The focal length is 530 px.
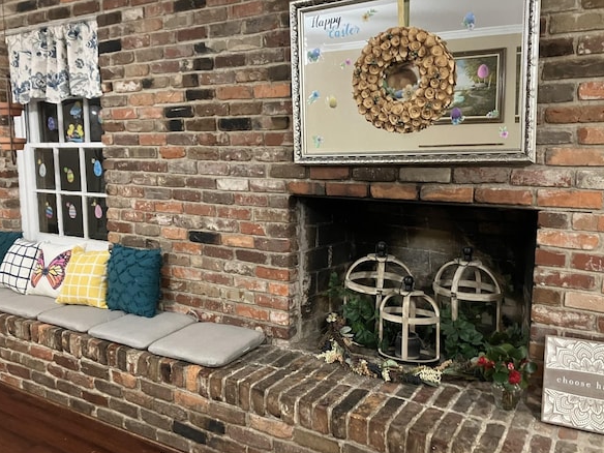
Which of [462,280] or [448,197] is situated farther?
[462,280]

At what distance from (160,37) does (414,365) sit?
207 cm

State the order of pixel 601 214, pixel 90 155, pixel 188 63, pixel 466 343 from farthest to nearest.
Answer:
pixel 90 155 → pixel 188 63 → pixel 466 343 → pixel 601 214

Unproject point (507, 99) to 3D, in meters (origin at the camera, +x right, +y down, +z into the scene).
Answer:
(0.74, -0.46, 1.92)

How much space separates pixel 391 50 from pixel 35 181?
2.86m

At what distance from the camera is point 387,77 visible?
212 centimetres

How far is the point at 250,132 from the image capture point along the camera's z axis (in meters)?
2.58

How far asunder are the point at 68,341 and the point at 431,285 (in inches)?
75.8

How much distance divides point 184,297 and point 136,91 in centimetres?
117

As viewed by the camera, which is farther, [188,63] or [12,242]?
[12,242]

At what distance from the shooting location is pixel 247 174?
103 inches

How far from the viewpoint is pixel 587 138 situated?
1825mm

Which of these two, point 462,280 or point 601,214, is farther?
point 462,280

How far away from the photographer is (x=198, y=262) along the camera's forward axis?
288 centimetres

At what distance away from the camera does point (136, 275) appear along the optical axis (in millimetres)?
2893

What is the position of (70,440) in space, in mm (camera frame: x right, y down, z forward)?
(-1136, 1050, 2634)

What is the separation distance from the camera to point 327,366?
2.40 metres

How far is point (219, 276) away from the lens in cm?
281

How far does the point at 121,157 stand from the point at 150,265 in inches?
27.0

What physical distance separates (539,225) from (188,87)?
5.94 feet

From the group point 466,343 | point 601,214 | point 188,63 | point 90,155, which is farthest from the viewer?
point 90,155

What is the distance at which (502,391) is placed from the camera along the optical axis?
78.4 inches

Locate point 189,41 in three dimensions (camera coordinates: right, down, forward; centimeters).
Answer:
(-57, -93, 272)
